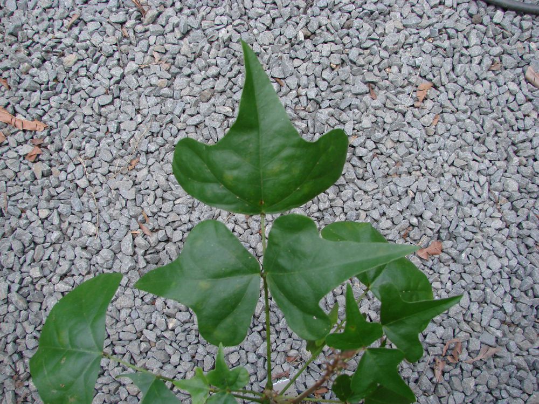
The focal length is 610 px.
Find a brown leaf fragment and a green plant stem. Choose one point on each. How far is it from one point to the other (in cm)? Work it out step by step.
Brown leaf fragment: at (483, 354), depth ≈ 52.1 cm
Green plant stem: at (267, 302), depth ≈ 33.5 cm
Gap across the image ≈ 19.9 cm
Depth gap = 52.1 - 33.5 = 18.6 cm
Distance = √(gap across the image² + depth gap²) = √(19.9² + 18.6²) = 27.2 cm
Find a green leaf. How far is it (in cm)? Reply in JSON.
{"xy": [260, 156], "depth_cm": 32.3}
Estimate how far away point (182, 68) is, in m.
0.585
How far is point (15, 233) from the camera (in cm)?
54.6
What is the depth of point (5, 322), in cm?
52.4
